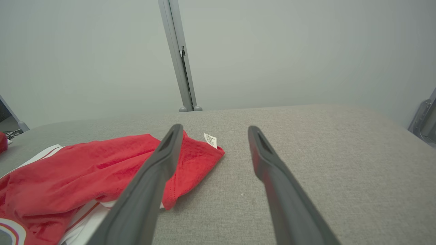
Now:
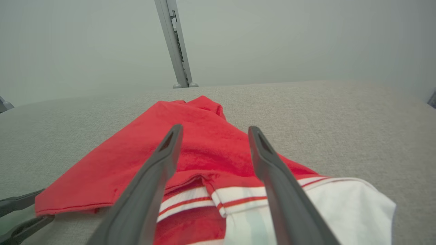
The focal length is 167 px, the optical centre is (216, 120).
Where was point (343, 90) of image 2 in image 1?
[325, 114]
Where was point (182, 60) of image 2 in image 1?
[188, 87]
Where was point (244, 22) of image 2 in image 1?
[243, 56]
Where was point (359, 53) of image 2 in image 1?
[344, 81]
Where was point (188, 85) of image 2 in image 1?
[192, 109]
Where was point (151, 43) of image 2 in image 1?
[162, 72]
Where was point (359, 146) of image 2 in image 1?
[335, 158]
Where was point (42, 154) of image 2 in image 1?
hidden
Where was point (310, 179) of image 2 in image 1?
hidden
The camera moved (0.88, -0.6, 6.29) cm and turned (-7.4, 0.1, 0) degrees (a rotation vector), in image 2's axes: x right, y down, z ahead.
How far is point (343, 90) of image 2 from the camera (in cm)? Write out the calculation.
In image 1: (325, 114)
Lens distortion: small
Corrected for the turn = (325, 114) rotated by (7.4, -0.1, 0) degrees = (326, 92)
Shift in x = 326 - 343 = -17 px
Pixels from centre = 326 - 216 = 110 px
Depth = (focal length × move right - pixels from centre × move ahead) / shift = (167 × 0.88 - 110 × 6.29) / (-17) = (146.96 - 691.9) / (-17) = -544.94 / (-17) = 32.1 cm
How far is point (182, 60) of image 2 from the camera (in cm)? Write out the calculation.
In image 1: (188, 87)
Lens distortion: small
Corrected for the turn = (188, 87) rotated by (7.4, -0.1, 0) degrees = (187, 64)
Shift in x = 187 - 182 = 5 px, too small to triangulate
Depth ≈ 64.7 cm
